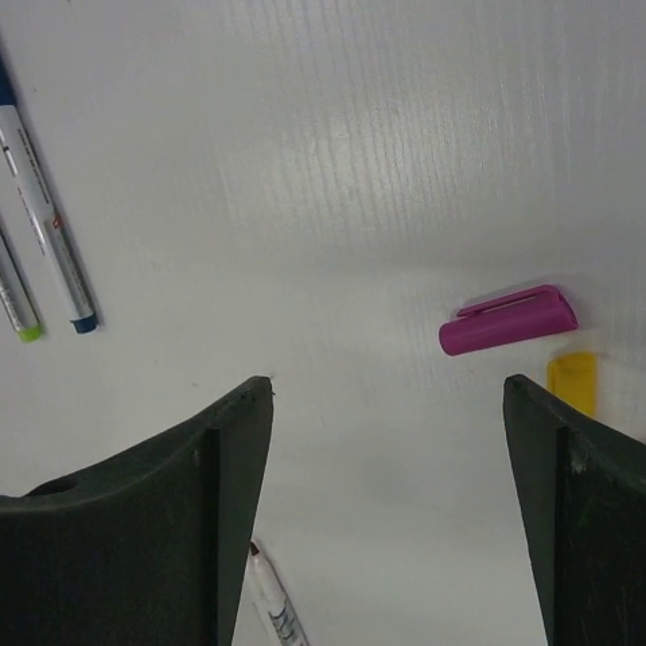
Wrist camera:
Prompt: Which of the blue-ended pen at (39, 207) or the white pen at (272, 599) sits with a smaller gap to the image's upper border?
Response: the blue-ended pen

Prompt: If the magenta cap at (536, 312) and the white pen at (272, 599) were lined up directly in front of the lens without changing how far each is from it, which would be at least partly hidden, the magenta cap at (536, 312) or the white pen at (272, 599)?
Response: the white pen

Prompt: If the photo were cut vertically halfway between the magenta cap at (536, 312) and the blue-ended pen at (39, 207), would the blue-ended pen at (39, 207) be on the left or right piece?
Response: left

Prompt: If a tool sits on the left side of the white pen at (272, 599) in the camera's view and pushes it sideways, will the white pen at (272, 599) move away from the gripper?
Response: no

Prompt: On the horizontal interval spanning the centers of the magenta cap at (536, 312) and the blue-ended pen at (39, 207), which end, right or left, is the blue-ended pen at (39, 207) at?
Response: left

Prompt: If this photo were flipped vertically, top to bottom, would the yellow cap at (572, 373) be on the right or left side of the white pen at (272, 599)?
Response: right

